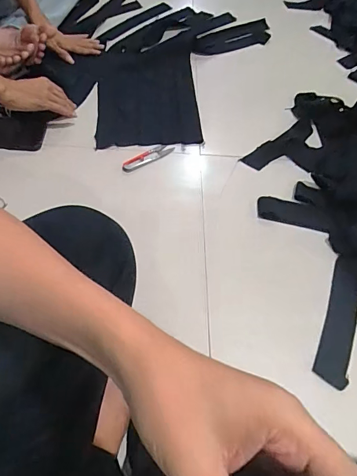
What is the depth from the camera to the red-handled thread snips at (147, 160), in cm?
81.5
